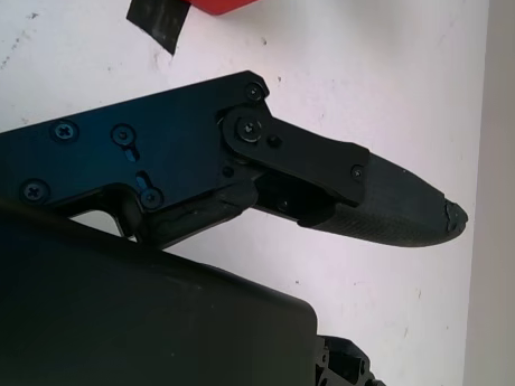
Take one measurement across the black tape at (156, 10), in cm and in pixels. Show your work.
True span ≈ 2.9 cm
Edges: (131, 3), (182, 29)
Span in the image = √((182 - 131)² + (29 - 3)²) = 57 px
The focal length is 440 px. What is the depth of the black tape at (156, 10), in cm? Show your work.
Distance from the camera = focal length × true span / span in the image = 440 × 2.9 / 57 = 22.4 cm
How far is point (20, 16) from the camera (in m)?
0.17
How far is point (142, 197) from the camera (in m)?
0.08
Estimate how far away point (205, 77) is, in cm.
24.0
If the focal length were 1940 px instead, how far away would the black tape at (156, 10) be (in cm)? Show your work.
Distance from the camera = focal length × true span / span in the image = 1940 × 2.9 / 57 = 98.7 cm
